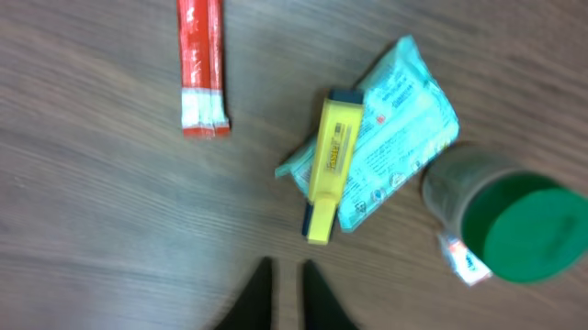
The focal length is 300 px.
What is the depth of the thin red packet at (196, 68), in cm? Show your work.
True size: about 2.6 cm
Edge pixels: (181, 69), (221, 68)
Apparent size = sqrt((221 - 181)^2 + (69 - 68)^2) = 40 px
Distance = focal length * true size / apparent size = 300 * 2.6 / 40 = 19.5 cm
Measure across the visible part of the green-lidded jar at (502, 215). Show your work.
True size: about 6.2 cm
Edge pixels: (478, 257), (529, 170)
Apparent size = sqrt((529 - 478)^2 + (257 - 170)^2) = 101 px
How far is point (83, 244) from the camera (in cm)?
25.5
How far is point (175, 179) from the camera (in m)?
0.237
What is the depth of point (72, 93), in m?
0.211
